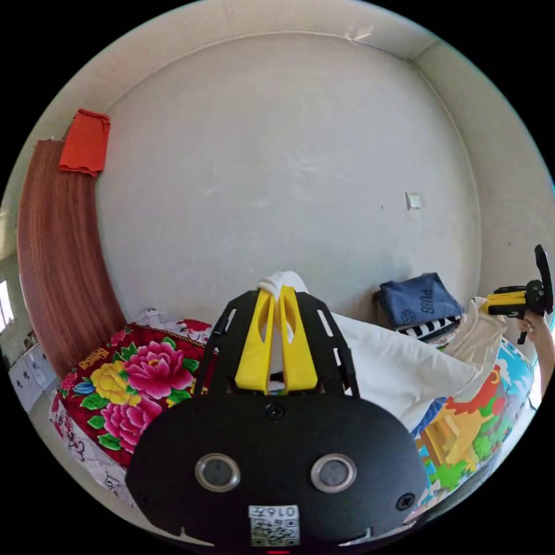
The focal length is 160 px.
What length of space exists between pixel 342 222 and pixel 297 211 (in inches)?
11.46

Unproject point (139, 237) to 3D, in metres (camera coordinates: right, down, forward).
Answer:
(-1.068, -0.348, 0.934)

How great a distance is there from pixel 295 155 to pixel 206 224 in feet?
2.314

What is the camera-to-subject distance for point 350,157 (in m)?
0.810

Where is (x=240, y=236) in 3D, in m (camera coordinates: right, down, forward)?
(-0.240, -0.287, 0.955)

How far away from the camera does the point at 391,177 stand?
83.2cm

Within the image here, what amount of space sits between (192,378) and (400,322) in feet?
3.569

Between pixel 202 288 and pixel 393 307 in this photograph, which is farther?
pixel 202 288

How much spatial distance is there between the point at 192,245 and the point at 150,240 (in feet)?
1.234

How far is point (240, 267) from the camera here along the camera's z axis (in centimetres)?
100.8

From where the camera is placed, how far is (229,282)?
1.031m

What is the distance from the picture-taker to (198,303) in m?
1.065

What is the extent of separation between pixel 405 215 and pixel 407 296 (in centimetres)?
58.4

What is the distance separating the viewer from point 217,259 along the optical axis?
3.248 ft

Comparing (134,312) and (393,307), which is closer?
(393,307)

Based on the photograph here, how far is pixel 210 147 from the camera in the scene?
779mm

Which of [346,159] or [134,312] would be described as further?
[134,312]

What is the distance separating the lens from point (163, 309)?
1.069 meters

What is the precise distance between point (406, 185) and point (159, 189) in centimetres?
177.1

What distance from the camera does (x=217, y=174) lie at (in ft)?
2.758

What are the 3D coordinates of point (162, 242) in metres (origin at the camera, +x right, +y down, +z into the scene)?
(-0.831, -0.286, 0.951)
